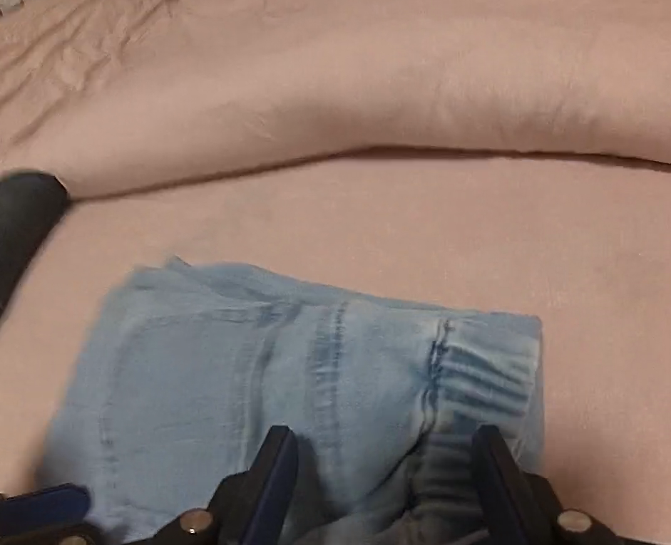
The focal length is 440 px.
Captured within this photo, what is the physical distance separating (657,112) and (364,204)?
0.200 metres

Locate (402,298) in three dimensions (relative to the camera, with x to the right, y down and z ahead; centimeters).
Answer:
(3.3, 1.3, 21.6)

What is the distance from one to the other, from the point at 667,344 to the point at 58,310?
0.407 metres

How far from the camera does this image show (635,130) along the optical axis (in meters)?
0.219

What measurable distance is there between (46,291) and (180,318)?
241mm

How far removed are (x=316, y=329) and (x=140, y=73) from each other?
1.617ft

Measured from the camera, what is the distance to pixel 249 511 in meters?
0.080

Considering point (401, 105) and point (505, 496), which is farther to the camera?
point (401, 105)

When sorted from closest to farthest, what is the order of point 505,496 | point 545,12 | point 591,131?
point 505,496, point 591,131, point 545,12

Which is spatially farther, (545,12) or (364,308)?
(545,12)

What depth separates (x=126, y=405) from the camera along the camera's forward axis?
0.568 feet

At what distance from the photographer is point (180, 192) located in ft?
1.204

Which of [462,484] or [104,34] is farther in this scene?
[104,34]

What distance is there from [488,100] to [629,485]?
0.226m

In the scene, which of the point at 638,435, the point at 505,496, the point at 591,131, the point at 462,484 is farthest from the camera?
the point at 591,131

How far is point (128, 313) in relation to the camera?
0.682ft

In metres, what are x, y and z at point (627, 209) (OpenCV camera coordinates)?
(0.169, -0.043, 0.217)

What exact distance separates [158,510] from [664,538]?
19.2 cm

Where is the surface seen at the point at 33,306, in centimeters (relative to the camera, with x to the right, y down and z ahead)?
(-27.3, 2.0, 32.7)

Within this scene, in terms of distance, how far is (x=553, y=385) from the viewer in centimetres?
16.2

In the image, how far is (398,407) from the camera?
0.415 ft

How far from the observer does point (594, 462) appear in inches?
5.27

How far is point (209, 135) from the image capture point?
32.9 centimetres
